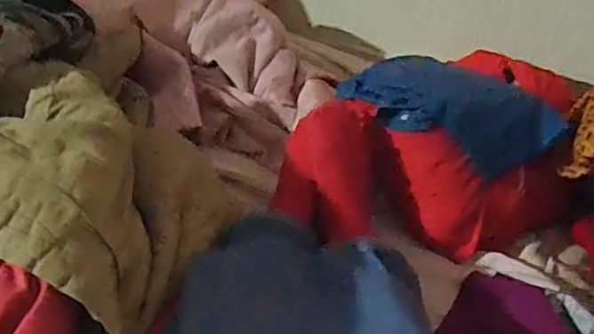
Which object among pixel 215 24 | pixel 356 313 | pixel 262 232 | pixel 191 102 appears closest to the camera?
pixel 356 313

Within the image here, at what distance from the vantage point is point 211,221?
2.472 ft

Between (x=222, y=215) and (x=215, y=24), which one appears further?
(x=215, y=24)

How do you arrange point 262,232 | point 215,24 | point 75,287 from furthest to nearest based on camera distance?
point 215,24, point 262,232, point 75,287

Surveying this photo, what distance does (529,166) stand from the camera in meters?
0.799

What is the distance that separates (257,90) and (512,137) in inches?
16.16

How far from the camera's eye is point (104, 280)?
523mm

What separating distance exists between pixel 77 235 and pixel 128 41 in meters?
0.548

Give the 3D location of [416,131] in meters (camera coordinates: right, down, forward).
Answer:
(0.153, -0.046, 0.776)

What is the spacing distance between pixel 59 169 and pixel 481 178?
505mm

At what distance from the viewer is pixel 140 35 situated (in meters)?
1.023

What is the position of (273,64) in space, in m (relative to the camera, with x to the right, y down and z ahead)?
(-0.039, -0.170, 1.004)

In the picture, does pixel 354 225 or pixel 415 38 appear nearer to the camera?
pixel 354 225

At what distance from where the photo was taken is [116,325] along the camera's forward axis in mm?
516

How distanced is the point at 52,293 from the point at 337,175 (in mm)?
386

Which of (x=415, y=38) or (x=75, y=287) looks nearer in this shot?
(x=75, y=287)

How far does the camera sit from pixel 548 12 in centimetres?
97.7

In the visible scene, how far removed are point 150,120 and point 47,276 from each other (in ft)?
1.610

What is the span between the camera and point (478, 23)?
3.448 feet

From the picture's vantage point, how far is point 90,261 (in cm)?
52.0

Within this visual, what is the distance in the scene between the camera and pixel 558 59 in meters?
0.989

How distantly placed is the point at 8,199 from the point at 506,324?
0.543m

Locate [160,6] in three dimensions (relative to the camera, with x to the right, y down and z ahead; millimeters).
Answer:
(-247, -291, 1100)
